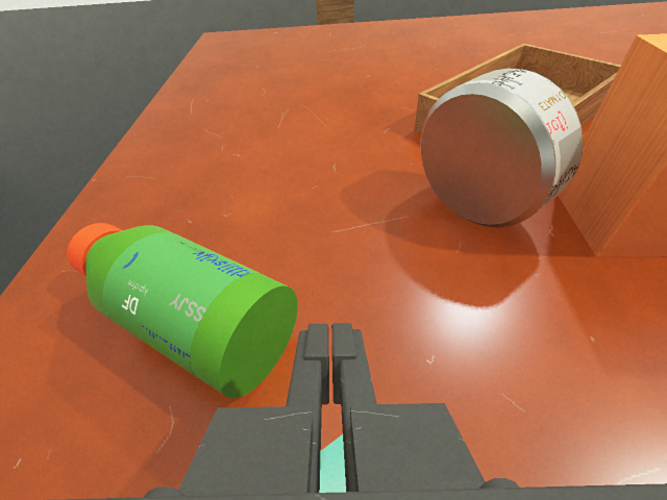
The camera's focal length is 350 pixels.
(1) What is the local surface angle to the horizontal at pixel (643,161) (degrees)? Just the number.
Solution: 90
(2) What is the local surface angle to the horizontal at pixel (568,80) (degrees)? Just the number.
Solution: 90
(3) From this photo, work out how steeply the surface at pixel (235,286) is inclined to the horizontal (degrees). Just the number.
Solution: 12
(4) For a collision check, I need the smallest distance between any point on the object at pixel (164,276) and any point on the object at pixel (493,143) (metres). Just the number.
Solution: 0.124
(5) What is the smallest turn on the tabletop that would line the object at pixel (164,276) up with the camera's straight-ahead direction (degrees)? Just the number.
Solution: 56
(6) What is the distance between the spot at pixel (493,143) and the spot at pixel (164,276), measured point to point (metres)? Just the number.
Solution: 0.172
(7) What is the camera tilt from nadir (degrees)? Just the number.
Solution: 43
